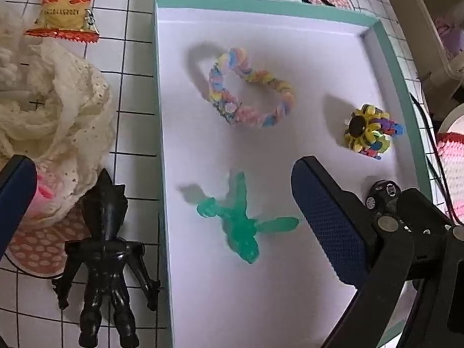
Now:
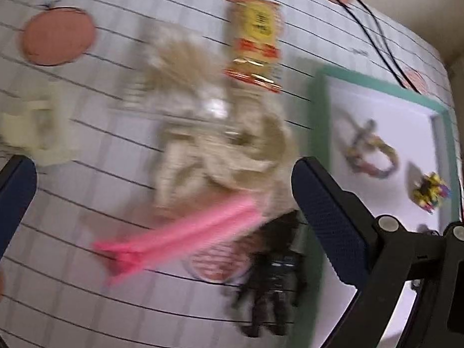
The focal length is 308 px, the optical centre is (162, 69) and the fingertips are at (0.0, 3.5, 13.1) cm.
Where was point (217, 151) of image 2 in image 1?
out of view
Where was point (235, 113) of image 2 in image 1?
[28, 74]
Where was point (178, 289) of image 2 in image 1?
[6, 282]
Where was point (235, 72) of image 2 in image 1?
[39, 30]
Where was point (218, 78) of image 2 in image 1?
[10, 40]
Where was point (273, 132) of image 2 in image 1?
[54, 87]
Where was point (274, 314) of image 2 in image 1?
[114, 318]
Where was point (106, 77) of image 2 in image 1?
out of view
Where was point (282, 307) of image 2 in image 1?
[121, 310]
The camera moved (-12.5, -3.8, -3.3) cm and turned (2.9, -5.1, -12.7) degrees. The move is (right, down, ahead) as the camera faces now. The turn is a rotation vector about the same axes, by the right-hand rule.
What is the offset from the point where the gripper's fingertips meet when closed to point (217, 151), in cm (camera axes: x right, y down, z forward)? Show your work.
Same point in image 1: out of view, so can't triangulate
Estimated depth ≈ 20.1 cm
Right of the camera ≈ 3.7 cm
Down from the camera ≈ 5.6 cm
Offset = (right, down, depth) - fingertips = (3.7, 5.6, 20.1) - (0.0, 3.5, 13.1) = (3.7, 2.1, 7.0) cm
Between the fingers? no
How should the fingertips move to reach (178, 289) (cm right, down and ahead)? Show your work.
Same point in image 1: (6, 282)
Lens distortion: too large to triangulate
Estimated depth ≈ 17.6 cm
Right of the camera ≈ 1.1 cm
Down from the camera ≈ 15.4 cm
Offset = (right, down, depth) - fingertips = (1.1, 15.4, 17.6) - (0.0, 3.5, 13.1) = (1.1, 11.9, 4.5) cm
Between the fingers? no
